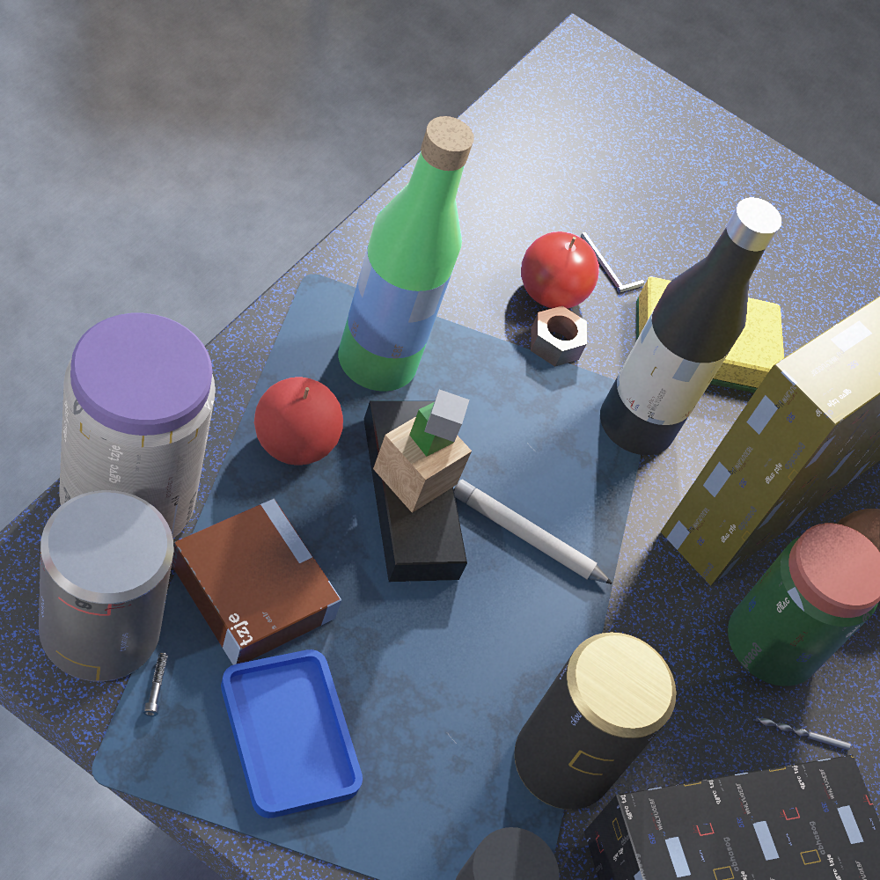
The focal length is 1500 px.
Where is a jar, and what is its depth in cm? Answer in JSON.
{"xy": [137, 414], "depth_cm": 85.5}
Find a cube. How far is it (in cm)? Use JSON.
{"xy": [446, 415], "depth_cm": 94.4}
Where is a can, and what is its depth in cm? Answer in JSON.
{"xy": [594, 720], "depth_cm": 84.3}
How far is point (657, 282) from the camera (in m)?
1.175
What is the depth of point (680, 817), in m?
0.885
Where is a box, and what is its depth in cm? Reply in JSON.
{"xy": [254, 582], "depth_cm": 94.8}
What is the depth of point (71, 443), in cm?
89.5
